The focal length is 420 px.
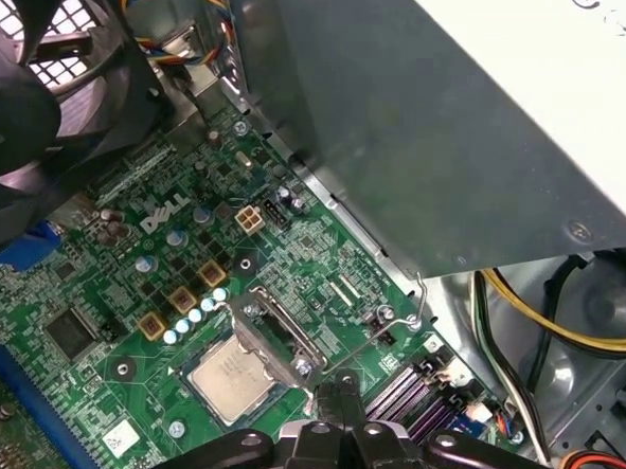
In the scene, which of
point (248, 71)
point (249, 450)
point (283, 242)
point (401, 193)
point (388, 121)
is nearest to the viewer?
point (249, 450)

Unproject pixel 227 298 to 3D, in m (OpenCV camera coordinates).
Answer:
(-0.042, 0.031, 0.205)

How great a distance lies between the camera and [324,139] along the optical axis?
174mm

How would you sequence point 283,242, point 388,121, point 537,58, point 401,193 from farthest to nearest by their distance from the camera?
1. point 283,242
2. point 401,193
3. point 388,121
4. point 537,58

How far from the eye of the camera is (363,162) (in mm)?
157

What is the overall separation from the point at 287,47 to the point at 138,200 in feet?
0.386

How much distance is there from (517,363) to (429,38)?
193mm

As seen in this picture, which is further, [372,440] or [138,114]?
[138,114]

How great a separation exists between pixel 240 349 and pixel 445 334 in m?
0.105

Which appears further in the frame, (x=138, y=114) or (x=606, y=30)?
(x=138, y=114)

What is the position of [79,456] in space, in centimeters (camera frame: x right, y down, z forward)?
(-10.4, 9.9, 18.5)

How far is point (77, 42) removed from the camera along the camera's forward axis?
0.468 feet

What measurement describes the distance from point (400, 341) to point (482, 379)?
0.048 m

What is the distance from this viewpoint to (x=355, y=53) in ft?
0.354

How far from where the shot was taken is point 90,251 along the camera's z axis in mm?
206

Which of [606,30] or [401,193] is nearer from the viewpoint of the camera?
[606,30]

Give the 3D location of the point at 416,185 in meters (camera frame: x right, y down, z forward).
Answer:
(0.033, -0.016, 0.134)

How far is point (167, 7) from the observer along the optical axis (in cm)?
16.9

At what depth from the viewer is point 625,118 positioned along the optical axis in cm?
7.5

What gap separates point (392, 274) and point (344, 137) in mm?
93

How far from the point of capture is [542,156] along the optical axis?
0.079 meters

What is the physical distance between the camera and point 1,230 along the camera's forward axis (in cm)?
14.8

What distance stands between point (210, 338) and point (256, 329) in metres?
0.023
